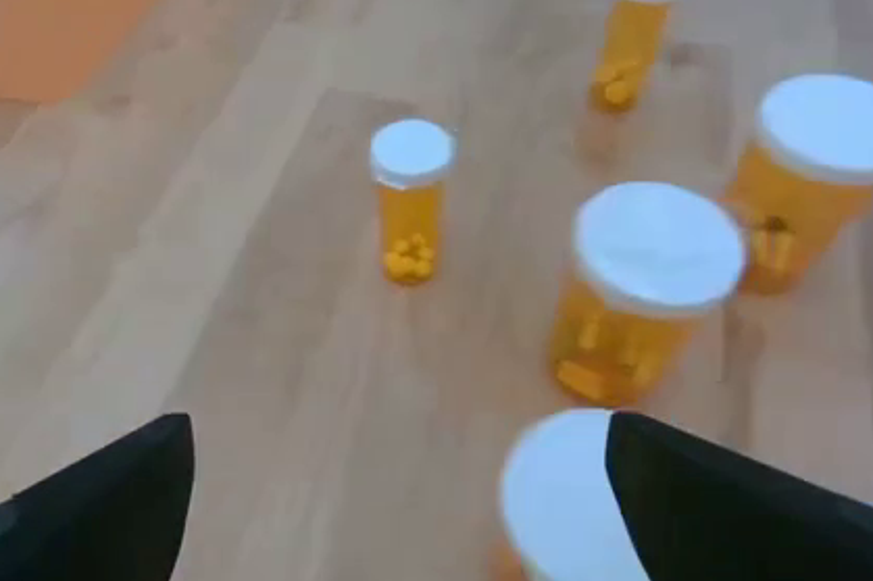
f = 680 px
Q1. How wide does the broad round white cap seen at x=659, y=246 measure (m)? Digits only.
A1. 0.044

